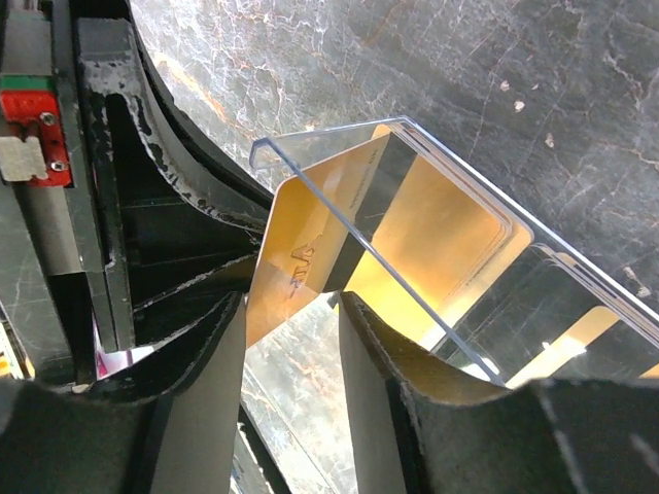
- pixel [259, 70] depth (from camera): 8.3 inches
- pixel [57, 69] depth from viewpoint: 2.7 inches
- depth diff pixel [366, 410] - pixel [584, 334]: -1.5 inches
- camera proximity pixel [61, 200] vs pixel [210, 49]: Pixel [61, 200]
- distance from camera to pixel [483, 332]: 6.0 inches
